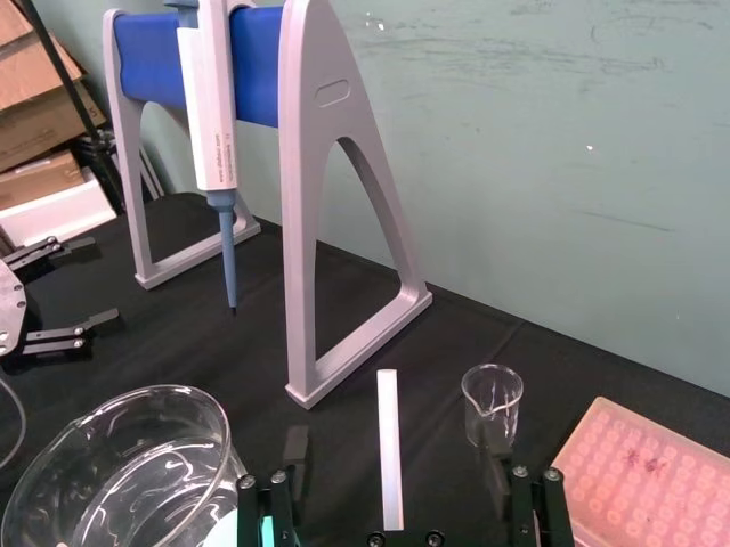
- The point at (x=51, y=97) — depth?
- 1.387 m
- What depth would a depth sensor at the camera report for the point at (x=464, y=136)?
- 0.648 m
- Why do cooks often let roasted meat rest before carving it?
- Resting helps the meat hold on to its juices, so less runs out when it is cut.
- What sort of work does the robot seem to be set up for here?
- It looks set up for a laboratory task, probably handling liquids with a pipette.
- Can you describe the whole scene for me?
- A black-covered table stands against a pale wall, with a pipette hanging from a grey and blue stand. In front are a large clear glass bowl, a small glass beaker, a thin white strip and a pink box with rows of round shapes inside. Gripper parts show at the bottom and left edges, and cardboard boxes are stacked in the back left corner.
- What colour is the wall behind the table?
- Pale grey-green
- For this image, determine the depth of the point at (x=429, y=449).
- 0.319 m
